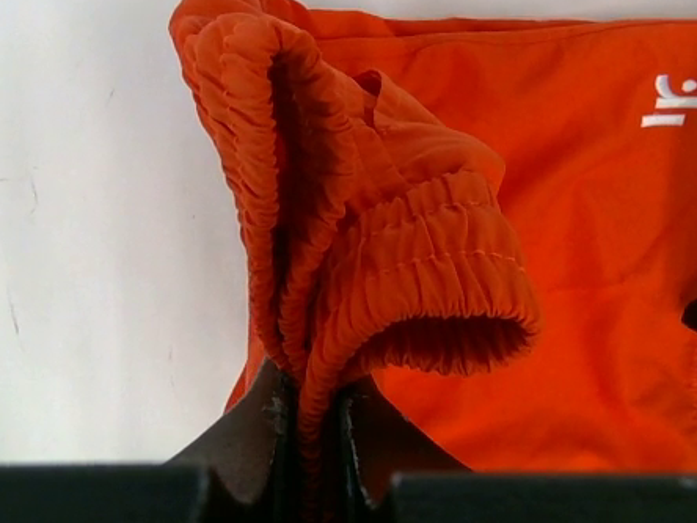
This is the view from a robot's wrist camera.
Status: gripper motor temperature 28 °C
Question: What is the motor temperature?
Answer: The gripper motor temperature is 28 °C.

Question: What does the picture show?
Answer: A dark gripper is at the gathered elastic edge of an orange-red garment lying on a white surface.

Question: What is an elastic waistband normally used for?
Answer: It keeps a garment snug around the waist.

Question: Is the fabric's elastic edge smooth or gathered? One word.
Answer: Gathered

Question: Pick the nearer of the bunched elastic waistband @ (368, 237) and the spot at (526, 225).
Answer: the bunched elastic waistband @ (368, 237)

